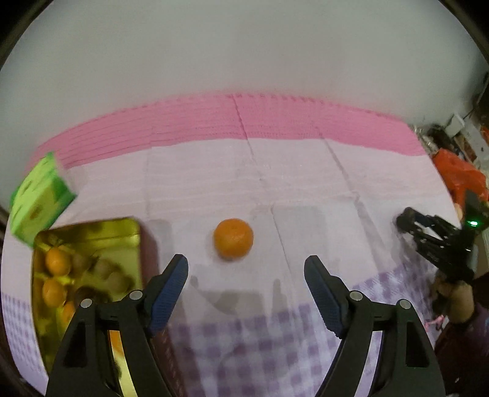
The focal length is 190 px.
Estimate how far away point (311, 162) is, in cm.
27.7
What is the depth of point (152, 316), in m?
0.061
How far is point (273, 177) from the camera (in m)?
0.252
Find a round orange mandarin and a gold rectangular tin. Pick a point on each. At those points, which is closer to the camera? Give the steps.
Round orange mandarin: at (233, 239), depth ≈ 17.4 cm
Gold rectangular tin: at (92, 229), depth ≈ 14.9 cm
Compare the depths: 14.9 < 17.4
Closer to the camera: gold rectangular tin
